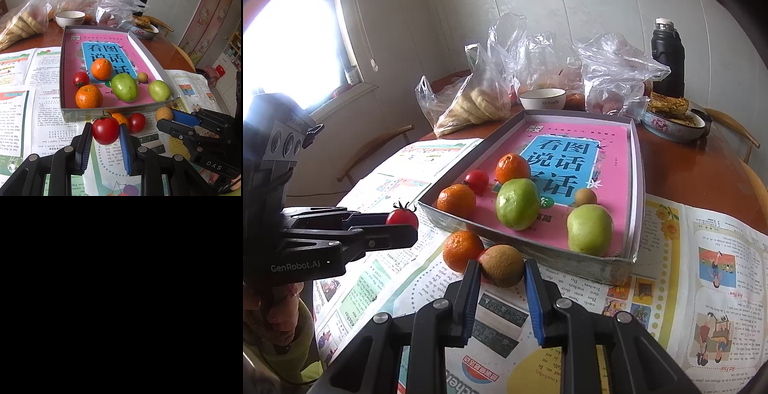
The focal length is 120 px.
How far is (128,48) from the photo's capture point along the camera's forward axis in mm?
351

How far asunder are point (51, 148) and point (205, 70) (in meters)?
3.033

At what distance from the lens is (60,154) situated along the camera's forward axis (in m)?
0.069

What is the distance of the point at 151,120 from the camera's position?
0.225 m

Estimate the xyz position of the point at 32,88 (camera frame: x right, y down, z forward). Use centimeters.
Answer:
(-16.7, -1.7, 18.4)

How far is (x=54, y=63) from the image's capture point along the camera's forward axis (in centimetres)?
24.2

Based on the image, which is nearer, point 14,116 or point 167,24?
point 14,116

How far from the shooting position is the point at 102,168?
14.7 centimetres

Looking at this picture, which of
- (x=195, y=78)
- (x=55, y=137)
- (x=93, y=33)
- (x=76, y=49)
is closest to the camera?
(x=55, y=137)

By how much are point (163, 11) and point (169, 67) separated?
114.8cm

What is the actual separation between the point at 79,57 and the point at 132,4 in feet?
1.014

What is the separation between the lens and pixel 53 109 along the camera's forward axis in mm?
178

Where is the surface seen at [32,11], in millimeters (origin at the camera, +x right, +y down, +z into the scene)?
(-277, -285, 233)

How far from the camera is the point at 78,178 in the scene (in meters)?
0.128

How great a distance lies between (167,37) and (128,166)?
167.7 centimetres

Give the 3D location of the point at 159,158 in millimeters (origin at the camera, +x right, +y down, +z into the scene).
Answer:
(29, 44, 75)

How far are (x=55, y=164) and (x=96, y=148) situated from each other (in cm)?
10.9

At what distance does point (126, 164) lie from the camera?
3.00 inches

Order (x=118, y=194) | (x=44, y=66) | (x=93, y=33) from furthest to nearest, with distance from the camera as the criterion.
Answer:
(x=93, y=33) → (x=44, y=66) → (x=118, y=194)

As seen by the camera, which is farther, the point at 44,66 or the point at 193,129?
the point at 44,66

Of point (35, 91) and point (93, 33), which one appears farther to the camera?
point (93, 33)

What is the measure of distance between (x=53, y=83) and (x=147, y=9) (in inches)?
16.80

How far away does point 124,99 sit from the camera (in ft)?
0.663
